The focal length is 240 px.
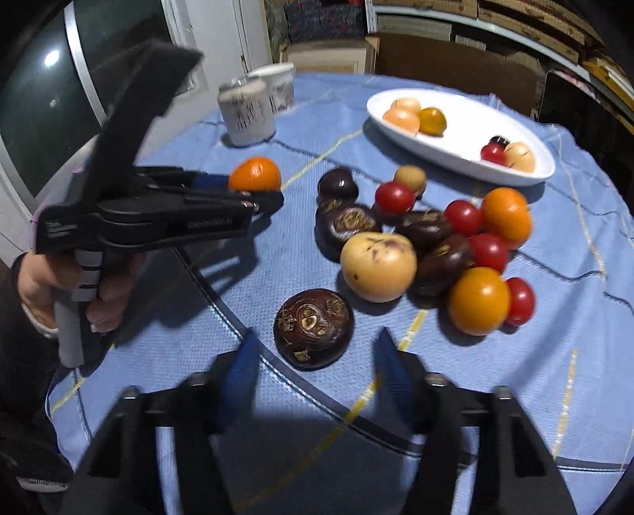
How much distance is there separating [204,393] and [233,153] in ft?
0.957

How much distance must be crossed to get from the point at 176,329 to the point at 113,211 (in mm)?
100

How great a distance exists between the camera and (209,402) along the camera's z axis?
0.070m

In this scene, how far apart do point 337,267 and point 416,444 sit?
0.389 ft

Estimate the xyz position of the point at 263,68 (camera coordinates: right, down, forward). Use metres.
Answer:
(-0.092, -0.335, 0.296)

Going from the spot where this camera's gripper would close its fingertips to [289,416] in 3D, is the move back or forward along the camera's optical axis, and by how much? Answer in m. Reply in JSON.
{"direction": "back", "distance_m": 0.019}

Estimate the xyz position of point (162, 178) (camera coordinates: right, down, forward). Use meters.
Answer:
(-0.117, -0.069, 0.146)

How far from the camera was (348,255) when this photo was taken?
0.126 m

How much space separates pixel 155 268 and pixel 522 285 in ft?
0.908

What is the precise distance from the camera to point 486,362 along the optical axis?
112mm

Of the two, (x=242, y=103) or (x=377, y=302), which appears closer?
(x=377, y=302)

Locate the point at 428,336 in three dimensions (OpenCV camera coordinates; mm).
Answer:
(64, 38, 128)

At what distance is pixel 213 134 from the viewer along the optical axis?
0.323 meters

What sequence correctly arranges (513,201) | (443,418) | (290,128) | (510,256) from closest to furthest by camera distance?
(443,418), (513,201), (510,256), (290,128)

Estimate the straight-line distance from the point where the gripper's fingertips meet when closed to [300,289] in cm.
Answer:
3.8

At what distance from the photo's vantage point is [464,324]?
10.9cm

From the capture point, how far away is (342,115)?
306 mm

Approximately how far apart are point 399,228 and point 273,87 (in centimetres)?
30.5

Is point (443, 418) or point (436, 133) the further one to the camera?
point (436, 133)

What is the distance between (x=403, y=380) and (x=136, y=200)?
5.46 inches

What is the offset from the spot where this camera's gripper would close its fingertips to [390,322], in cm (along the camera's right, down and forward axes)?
(4.1, -0.6, 0.7)

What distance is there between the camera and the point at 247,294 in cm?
15.8

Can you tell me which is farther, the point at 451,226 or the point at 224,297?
the point at 224,297

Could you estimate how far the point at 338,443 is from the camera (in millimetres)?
100

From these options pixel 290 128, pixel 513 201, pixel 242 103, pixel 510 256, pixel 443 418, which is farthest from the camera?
pixel 290 128

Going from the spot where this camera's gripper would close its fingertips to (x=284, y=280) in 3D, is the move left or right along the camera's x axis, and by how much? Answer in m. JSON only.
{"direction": "left", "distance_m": 0.024}

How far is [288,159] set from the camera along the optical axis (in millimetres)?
245
